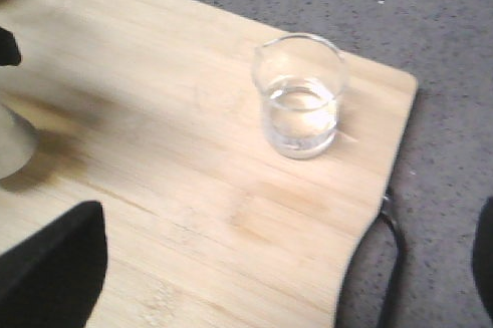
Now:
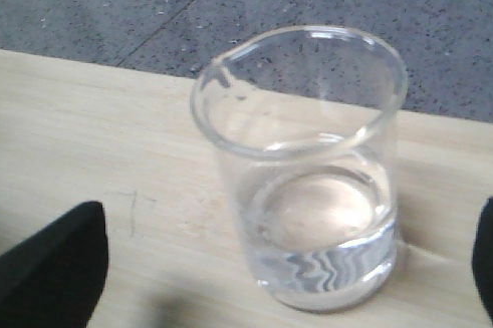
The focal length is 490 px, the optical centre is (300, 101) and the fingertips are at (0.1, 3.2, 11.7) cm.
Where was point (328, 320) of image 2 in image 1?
[300, 162]
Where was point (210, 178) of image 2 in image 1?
[236, 83]
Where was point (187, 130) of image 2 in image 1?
[218, 49]
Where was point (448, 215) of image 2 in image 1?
[360, 118]
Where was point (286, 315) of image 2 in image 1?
[281, 158]
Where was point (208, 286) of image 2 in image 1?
[243, 142]
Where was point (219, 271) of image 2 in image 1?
[248, 135]
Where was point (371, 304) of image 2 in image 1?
[320, 157]
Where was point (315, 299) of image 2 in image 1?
[294, 153]
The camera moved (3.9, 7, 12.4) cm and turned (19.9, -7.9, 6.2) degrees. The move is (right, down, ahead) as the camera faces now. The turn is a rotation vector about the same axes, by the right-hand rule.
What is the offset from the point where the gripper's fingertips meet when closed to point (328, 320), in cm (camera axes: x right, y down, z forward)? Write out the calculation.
Match in image 1: (300, 162)
Lens distortion: small
With the camera's turn undone = (300, 162) rotated by (-19.9, 7.9, -6.2) degrees = (390, 348)
Disparity in x = 390 - 328 = 62 px
Pixels from centre = 390 - 300 = 90 px
Depth = (focal length * move right - pixels from centre * move ahead) / disparity = (490 * 3.9 - 90 * 12.4) / 62 = (1911 - 1116) / 62 = 795 / 62 = 12.8 cm
Right of the camera = (x - centre x) * depth / focal length = (328 - 300) * 12.8 / 490 = 0.7 cm
Down from the camera = (y - centre y) * depth / focal length = (320 - 101) * 12.8 / 490 = 5.7 cm
Offset = (right, down, depth) - fingertips = (0.7, 5.7, 12.8) - (0.1, 3.2, 11.7) = (0.6, 2.5, 1.1) cm
Between the fingers? no
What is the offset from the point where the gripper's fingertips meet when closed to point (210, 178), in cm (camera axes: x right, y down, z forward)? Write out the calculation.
Match in image 1: (236, 83)
Lens distortion: small
With the camera's turn undone = (236, 83) rotated by (-19.9, 7.9, -6.2) degrees = (311, 261)
Disparity in x = 311 - 210 = 101 px
Pixels from centre = 311 - 300 = 11 px
Depth = (focal length * move right - pixels from centre * move ahead) / disparity = (490 * 3.9 - 11 * 12.4) / 101 = (1911 - 136.4) / 101 = 1774.6 / 101 = 17.6 cm
Right of the camera = (x - centre x) * depth / focal length = (210 - 300) * 17.6 / 490 = -3.2 cm
Down from the camera = (y - centre y) * depth / focal length = (178 - 101) * 17.6 / 490 = 2.8 cm
Offset = (right, down, depth) - fingertips = (-3.2, 2.8, 17.6) - (0.1, 3.2, 11.7) = (-3.3, -0.4, 5.9) cm
Between the fingers? no
